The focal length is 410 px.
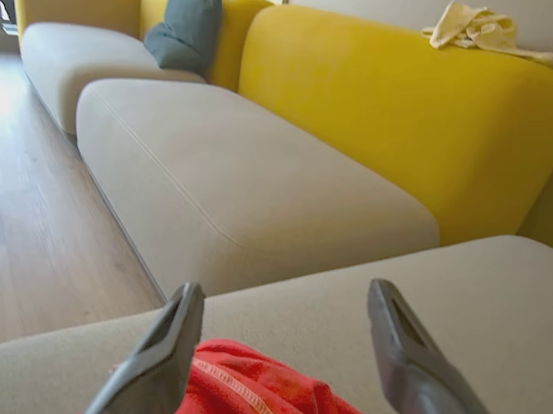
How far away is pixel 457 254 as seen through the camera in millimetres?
681

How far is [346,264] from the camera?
700mm

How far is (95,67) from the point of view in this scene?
1411 mm

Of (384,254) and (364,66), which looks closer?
(384,254)

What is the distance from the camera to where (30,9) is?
2.08 m

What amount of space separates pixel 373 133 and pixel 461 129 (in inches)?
8.88

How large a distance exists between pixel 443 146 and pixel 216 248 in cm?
53.8

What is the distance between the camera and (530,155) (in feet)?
2.81

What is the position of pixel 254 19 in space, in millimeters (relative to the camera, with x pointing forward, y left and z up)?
(1475, 77, 659)

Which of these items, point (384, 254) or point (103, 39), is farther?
point (103, 39)

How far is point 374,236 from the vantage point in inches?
28.94

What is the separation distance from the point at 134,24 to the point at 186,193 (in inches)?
72.50

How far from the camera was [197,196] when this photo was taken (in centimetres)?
73.4

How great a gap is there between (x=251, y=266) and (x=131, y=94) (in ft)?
2.47

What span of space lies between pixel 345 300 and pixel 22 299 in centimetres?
75.6

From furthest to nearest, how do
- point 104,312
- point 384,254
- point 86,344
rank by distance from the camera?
point 104,312, point 384,254, point 86,344

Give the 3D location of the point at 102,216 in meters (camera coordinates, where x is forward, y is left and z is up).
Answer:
(1.223, 0.515, -0.030)

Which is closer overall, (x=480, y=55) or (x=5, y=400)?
(x=5, y=400)

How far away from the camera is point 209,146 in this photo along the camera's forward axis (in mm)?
879

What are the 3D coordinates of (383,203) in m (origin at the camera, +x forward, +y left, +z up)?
(0.800, -0.209, 0.006)

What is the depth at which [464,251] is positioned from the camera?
69.7 cm

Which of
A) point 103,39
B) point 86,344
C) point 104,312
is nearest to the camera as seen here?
point 86,344

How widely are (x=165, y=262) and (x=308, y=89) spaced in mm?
695
